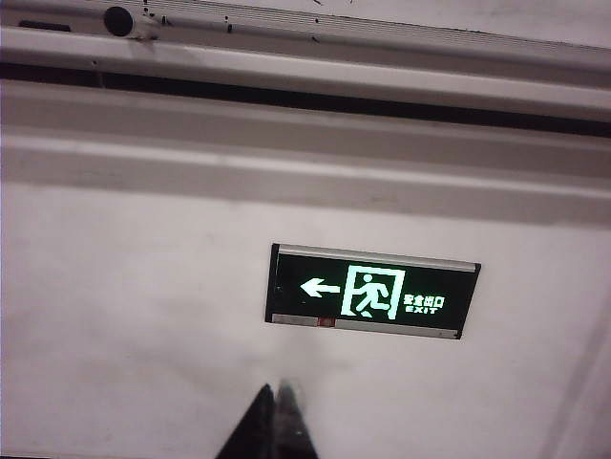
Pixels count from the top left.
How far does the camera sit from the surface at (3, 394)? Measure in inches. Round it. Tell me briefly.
Maybe 18 inches.
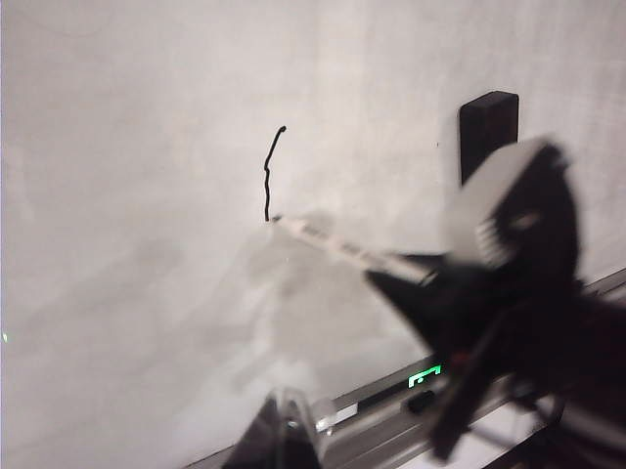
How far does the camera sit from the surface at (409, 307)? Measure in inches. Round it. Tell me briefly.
Maybe 10 inches.
